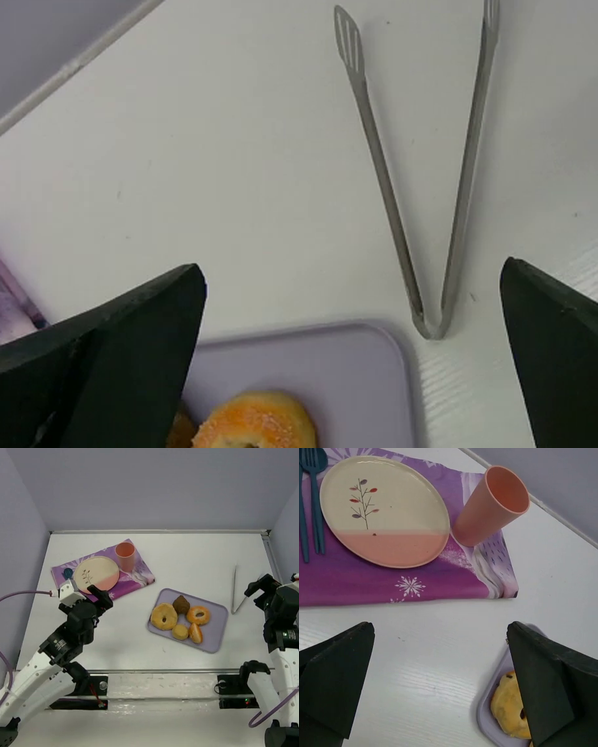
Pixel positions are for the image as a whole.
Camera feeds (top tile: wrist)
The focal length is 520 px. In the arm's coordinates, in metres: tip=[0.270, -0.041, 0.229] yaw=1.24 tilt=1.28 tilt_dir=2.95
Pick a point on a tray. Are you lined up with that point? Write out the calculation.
Tray: pixel (341, 398)
Spot straight below the gripper: (497, 344)
Gap right in the image ≈ -0.108 m
Gap up in the image ≈ -0.031 m
Image right, in the arm's axes = (cos(yaw), sin(yaw)) = (cos(1.24), sin(1.24)) = (0.325, 0.946)
Image up, in the arm's axes = (-sin(yaw), cos(yaw)) = (-0.946, 0.325)
Move = gap right × image right + gap up × image up = -0.108 × (0.325, 0.946) + (-0.031) × (-0.946, 0.325) = (-0.006, -0.112) m
Goal = tip + move = (0.270, -0.041) + (-0.006, -0.112) = (0.264, -0.153) m
Length of the move = √((-0.006)² + (-0.112)²) = 0.112 m
Lined up (within 0.02 m)? 0.112 ≥ 0.02, so no
